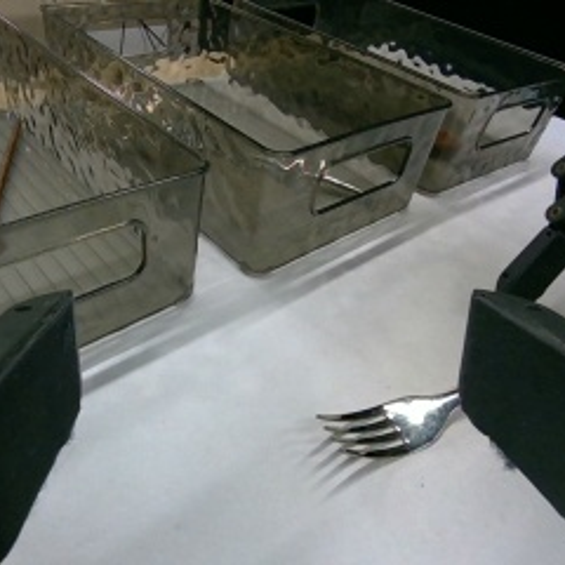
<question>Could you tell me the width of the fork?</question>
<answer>Maybe 0.024 m.</answer>
